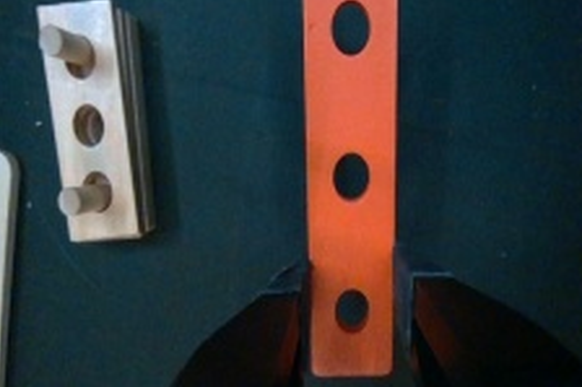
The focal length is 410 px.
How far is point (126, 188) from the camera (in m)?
0.16
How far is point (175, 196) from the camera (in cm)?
17.2
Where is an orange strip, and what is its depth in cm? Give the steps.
Pixel: (352, 99)
Edge pixels: (307, 161), (393, 161)
Size in pixels = 393 - 307 = 86 px
Real size ~ 2.7 cm
Distance = focal length * real size / size in pixels = 410 * 2.7 / 86 = 12.9 cm
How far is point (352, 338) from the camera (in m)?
0.13
